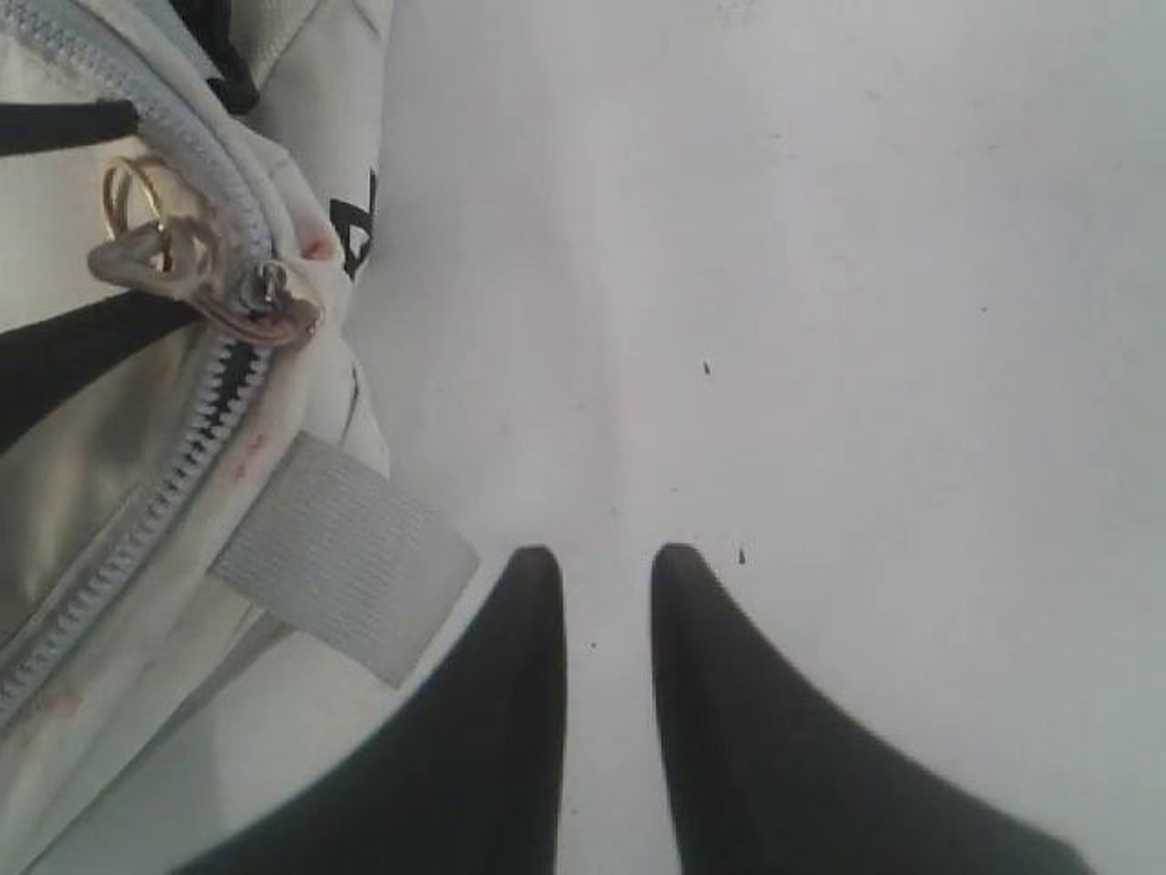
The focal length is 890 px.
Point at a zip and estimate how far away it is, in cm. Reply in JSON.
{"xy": [66, 35], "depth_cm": 18.5}
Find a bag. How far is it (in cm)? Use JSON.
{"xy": [201, 502], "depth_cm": 19.3}
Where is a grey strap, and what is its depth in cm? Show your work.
Position in the image: (334, 551)
Edges: (257, 499), (441, 620)
Apparent size = √((441 − 257)² + (620 − 499)²) = 220 px
Actual size ≈ 5.3 cm
Distance = focal length × actual size / apparent size = 890 × 5.3 / 220 = 21.4 cm
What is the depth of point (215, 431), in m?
0.19
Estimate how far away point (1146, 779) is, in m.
0.25
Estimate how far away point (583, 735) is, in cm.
27.3
